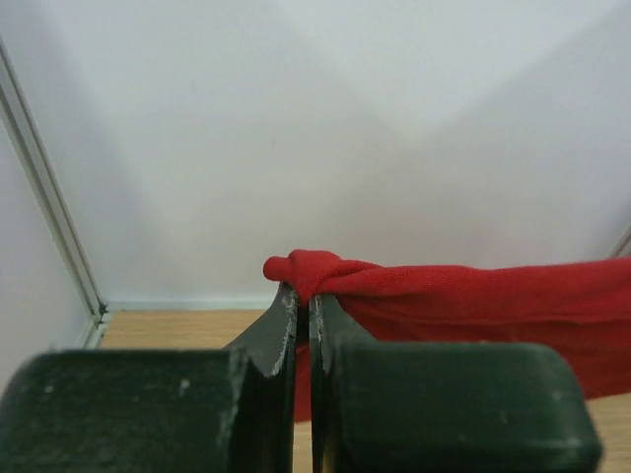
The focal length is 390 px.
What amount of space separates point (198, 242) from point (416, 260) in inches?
18.43

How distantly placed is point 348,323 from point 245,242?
706 mm

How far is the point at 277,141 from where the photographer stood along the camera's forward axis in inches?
26.01

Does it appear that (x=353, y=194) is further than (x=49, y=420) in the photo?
Yes

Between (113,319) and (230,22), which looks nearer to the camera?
(230,22)

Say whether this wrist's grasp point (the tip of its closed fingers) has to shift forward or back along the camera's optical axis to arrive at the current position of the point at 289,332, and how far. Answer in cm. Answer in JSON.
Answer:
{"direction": "back", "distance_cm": 5.7}

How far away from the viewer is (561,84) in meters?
0.642

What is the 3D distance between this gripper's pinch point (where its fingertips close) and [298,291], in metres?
0.023

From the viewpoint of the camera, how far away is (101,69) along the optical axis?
0.569 m

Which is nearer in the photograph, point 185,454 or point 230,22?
point 185,454

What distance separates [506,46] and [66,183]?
2.518 ft

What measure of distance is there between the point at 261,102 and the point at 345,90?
5.34 inches

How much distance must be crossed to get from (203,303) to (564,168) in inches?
31.42

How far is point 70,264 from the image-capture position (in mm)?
757

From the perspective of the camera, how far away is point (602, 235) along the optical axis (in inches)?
34.03

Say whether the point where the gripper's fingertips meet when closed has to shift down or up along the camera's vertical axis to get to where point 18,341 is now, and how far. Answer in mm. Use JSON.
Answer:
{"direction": "down", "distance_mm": 145}

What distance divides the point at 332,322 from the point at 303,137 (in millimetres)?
596

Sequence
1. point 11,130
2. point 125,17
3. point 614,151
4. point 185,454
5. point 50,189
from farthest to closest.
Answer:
point 614,151 > point 50,189 > point 11,130 > point 125,17 > point 185,454

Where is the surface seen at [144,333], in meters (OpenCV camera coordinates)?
(-0.355, 0.196, 0.795)

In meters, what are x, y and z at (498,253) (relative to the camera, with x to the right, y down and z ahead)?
(0.411, 0.034, 0.870)

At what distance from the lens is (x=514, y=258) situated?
88.4 centimetres

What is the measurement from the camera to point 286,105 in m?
0.625

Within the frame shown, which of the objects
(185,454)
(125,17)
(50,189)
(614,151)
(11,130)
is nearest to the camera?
(185,454)

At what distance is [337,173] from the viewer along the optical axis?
0.709 metres

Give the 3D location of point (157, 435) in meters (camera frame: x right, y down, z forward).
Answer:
(-0.012, 0.015, 0.029)

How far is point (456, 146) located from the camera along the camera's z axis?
2.282ft

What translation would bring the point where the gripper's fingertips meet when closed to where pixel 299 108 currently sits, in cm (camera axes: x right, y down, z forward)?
(-2.5, -23.0, 48.1)
